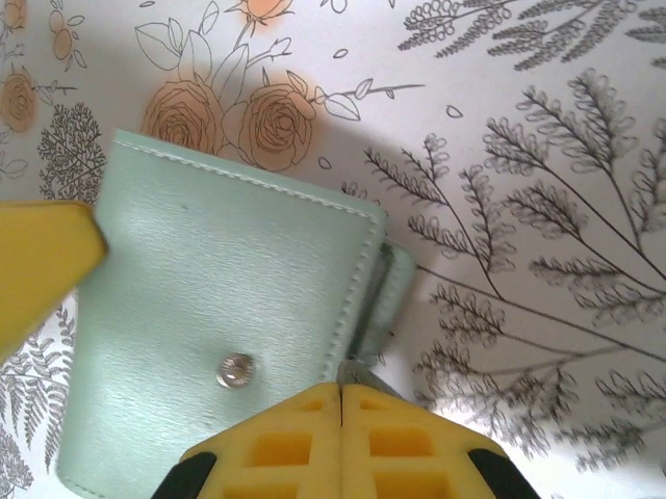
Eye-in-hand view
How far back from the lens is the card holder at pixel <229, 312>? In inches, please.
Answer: 4.0 inches
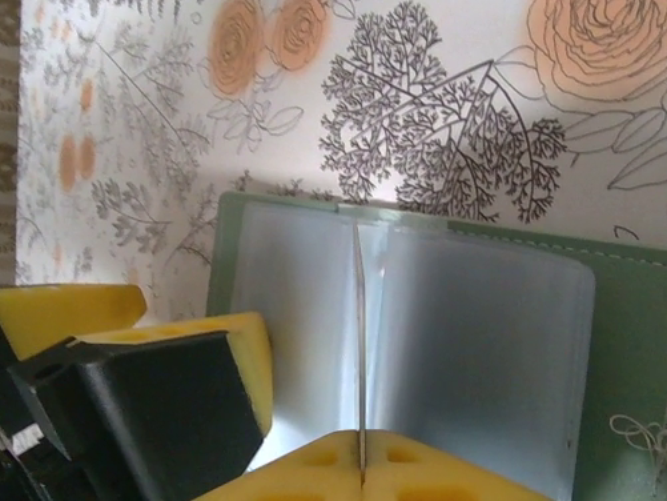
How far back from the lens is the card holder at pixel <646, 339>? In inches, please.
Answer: 3.8 inches
